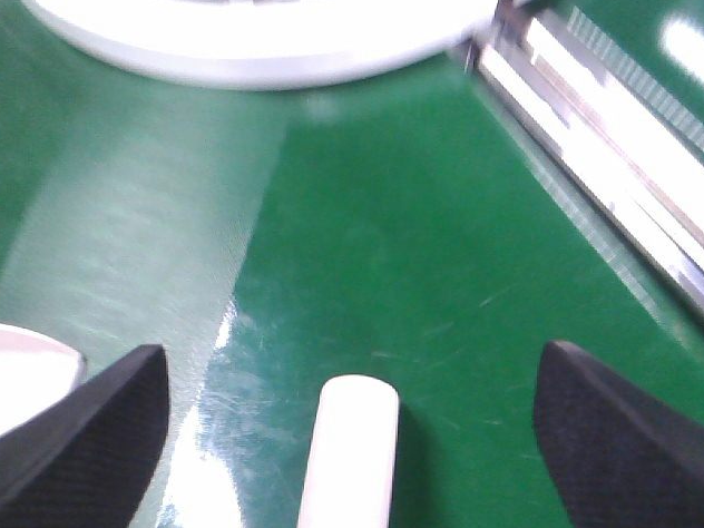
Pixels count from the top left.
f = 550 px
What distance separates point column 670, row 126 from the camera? The camera is 40.5 centimeters from point column 670, row 126.
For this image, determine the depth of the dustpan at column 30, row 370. I'd estimate 33.6 centimeters.
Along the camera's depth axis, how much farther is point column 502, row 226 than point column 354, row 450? 11.1 centimeters, approximately.
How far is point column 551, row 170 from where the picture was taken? About 38.8 centimeters from the camera.
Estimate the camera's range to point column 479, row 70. 43.4 centimeters, roughly.
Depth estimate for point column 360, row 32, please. Somewhere near 40.1 centimeters.
